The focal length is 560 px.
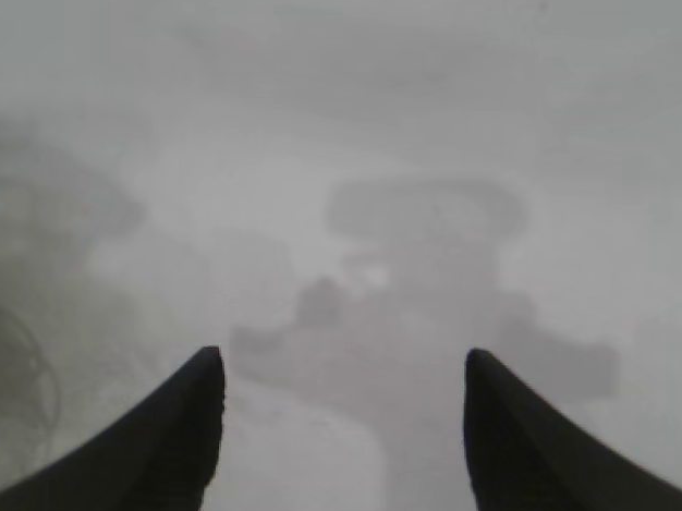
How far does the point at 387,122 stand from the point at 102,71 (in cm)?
16.1

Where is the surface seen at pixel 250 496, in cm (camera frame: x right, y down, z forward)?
(-4.4, 11.7, 27.7)

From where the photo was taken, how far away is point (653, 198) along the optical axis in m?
0.258

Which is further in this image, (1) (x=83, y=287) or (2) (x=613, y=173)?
(1) (x=83, y=287)

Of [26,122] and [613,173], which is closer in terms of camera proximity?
[613,173]

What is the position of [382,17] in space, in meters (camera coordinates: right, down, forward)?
(0.022, -0.122, 0.286)

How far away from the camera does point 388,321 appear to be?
0.273 m

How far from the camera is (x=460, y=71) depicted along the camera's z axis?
27.8cm

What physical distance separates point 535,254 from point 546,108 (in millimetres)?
71

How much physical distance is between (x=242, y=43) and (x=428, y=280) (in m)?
0.160

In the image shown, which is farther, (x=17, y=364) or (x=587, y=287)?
(x=17, y=364)

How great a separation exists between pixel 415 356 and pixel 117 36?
0.236 m

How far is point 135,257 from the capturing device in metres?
0.298

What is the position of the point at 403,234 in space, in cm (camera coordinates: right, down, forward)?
(3.1, -1.0, 27.6)

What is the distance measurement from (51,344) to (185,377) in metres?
0.234

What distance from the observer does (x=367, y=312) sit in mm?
276

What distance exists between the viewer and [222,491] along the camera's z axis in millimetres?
279

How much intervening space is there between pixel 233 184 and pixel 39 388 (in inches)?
5.84

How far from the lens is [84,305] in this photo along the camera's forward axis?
300 millimetres

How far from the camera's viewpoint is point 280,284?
0.284m

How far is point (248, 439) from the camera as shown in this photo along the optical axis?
0.280m
